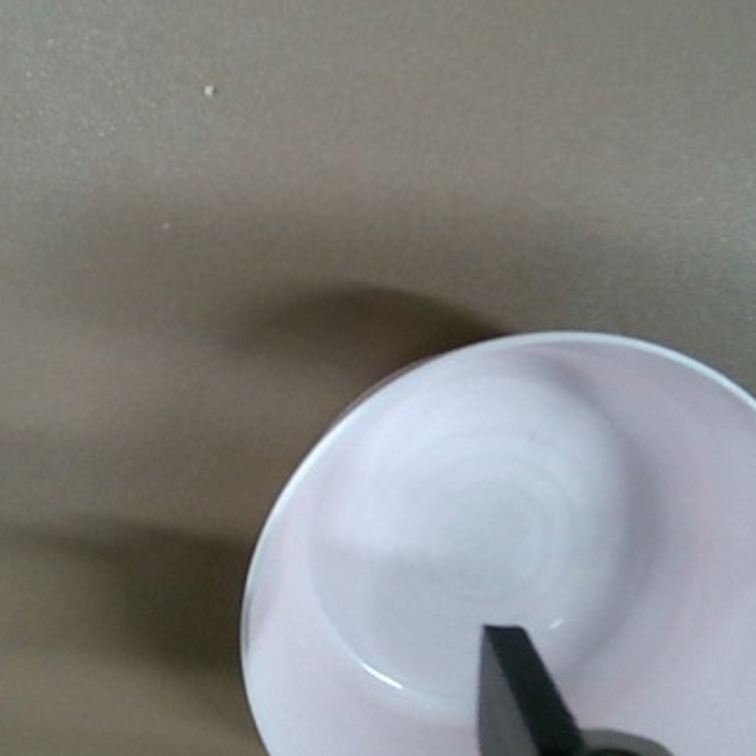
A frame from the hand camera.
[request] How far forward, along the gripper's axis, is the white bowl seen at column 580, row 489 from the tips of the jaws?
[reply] Looks like 0.056 m.
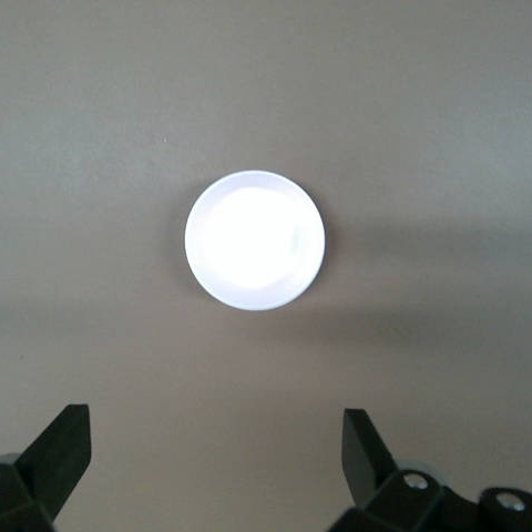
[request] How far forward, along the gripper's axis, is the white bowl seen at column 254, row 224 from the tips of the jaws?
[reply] Looks like 0.251 m.
